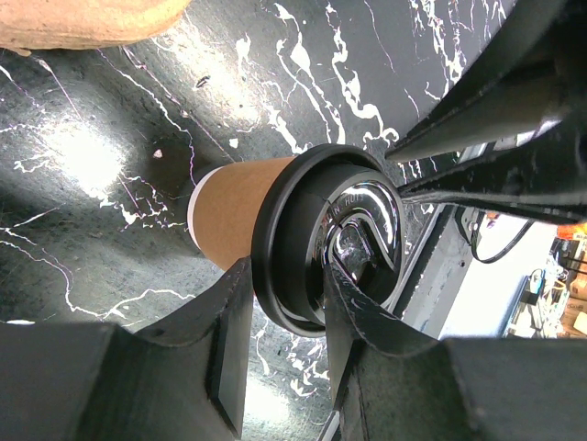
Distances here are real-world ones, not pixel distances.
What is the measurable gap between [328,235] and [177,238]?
10.4cm

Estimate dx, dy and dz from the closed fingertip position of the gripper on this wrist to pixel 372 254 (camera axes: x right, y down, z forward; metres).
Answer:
(0.039, -0.004, 0.023)

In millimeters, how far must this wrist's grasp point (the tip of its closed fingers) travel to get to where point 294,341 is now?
169

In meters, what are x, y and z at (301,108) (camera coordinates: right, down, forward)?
(0.005, -0.082, 0.256)

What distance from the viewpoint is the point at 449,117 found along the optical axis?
14.4 cm

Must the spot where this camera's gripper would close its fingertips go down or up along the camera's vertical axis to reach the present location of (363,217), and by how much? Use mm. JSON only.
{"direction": "up", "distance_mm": 22}

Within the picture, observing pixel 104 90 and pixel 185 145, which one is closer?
pixel 104 90

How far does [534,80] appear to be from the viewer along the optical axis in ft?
0.393

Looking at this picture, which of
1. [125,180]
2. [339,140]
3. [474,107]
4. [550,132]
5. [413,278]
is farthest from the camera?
[413,278]

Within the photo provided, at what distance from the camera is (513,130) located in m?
0.158

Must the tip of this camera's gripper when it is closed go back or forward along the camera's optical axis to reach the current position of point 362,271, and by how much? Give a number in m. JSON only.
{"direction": "forward", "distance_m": 0.022}

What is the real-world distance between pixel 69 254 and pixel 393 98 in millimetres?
287

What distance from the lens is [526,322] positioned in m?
0.821

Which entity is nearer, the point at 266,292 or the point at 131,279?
the point at 266,292

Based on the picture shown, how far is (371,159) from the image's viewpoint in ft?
0.555

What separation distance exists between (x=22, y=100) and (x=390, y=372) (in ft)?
0.585

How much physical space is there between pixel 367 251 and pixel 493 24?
1.438 ft

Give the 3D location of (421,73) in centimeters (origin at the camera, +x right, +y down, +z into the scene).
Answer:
(12.6, -14.9, 35.2)

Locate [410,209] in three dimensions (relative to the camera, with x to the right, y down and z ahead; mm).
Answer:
(125, -16, 387)

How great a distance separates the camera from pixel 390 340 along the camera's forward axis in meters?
0.071

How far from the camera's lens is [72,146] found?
165mm

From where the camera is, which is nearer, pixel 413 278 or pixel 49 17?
pixel 49 17

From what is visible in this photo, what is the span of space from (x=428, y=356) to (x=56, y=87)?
0.184 m

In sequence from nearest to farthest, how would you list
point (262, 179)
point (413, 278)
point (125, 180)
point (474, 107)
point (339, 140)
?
point (474, 107) < point (262, 179) < point (125, 180) < point (339, 140) < point (413, 278)

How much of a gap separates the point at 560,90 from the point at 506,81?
0.087 feet

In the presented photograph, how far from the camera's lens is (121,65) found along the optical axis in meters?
0.172

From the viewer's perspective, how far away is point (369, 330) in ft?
0.256
